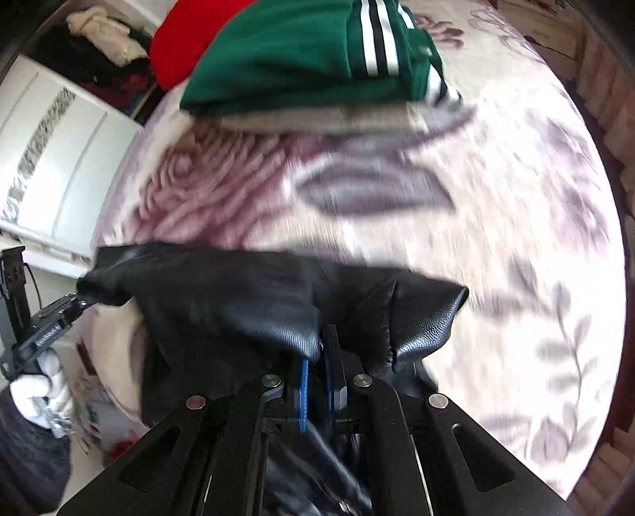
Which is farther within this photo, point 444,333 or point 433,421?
point 444,333

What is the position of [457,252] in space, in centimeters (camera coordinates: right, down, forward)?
(10.4, -1.1, 15.9)

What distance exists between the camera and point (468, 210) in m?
0.16

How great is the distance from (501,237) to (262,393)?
18.7 cm

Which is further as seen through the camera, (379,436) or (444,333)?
(444,333)

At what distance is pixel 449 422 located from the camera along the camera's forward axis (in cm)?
5.4

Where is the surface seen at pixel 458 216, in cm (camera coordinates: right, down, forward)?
(11.0, -3.9, 16.4)

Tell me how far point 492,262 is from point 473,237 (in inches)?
0.95

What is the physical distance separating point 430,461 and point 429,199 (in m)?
0.18

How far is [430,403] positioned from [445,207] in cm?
15.3

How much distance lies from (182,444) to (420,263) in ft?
0.57

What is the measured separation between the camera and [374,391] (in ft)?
0.24

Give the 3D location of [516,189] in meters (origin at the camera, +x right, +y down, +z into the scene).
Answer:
(0.169, -0.066, 0.147)

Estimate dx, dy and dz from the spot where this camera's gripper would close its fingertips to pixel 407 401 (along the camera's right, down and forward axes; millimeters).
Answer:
(30, 9, -58)

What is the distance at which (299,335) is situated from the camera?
0.11 m

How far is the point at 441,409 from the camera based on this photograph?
61mm

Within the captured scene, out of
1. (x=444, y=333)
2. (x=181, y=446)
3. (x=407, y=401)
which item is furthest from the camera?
(x=444, y=333)

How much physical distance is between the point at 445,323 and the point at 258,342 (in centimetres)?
9.7

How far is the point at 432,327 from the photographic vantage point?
0.11 metres

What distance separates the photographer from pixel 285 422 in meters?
0.07

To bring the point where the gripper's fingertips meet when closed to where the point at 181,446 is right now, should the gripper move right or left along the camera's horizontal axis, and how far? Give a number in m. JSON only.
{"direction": "left", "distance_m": 0.037}

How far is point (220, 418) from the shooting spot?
6.3 centimetres

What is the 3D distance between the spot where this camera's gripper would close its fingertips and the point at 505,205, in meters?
0.17

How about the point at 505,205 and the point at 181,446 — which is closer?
the point at 181,446

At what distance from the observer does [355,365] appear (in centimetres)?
9.2

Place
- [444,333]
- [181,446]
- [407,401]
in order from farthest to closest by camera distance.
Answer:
[444,333] > [407,401] > [181,446]
